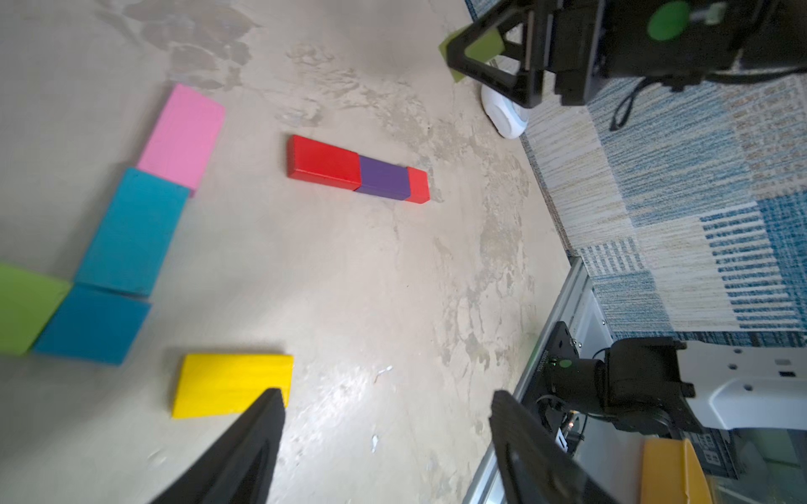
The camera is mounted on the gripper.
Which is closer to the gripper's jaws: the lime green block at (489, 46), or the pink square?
The pink square.
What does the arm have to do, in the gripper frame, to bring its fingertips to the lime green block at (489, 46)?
73 mm to the right, then 117 mm up, then 186 mm forward.
